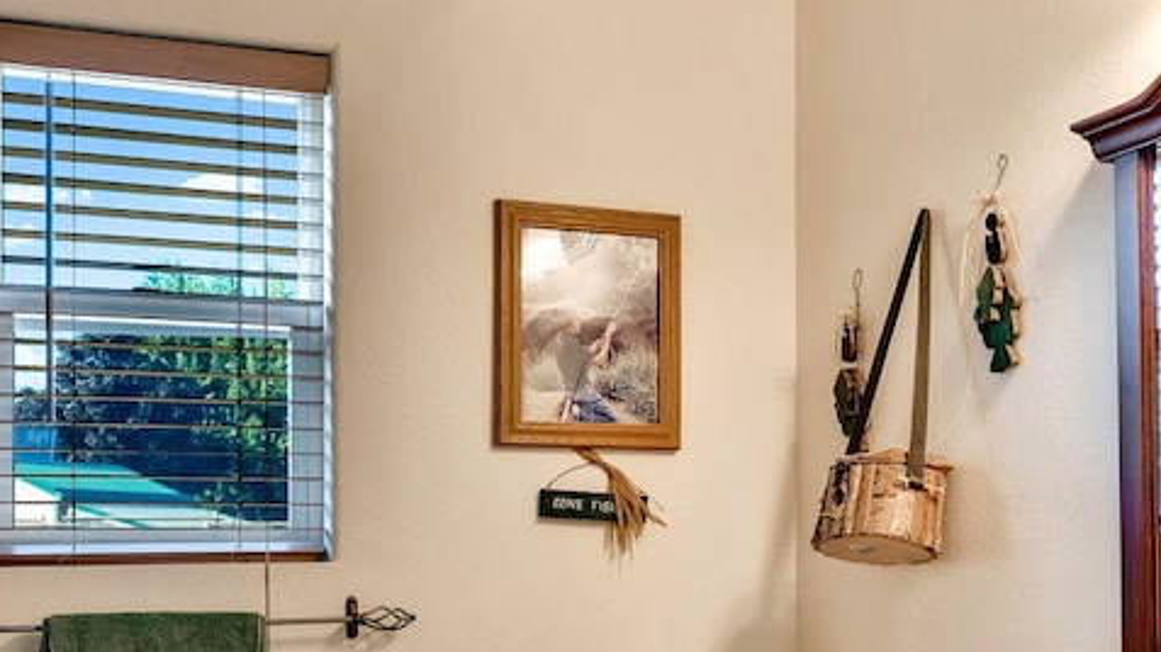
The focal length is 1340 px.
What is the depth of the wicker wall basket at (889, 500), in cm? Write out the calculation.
Edges: (819, 508), (946, 508)
True size ≈ 21.0 cm
Apparent size = 946 - 819 = 127 px
Depth = focal length * true size / apparent size = 1340 * 21.0 / 127 = 221.6 cm
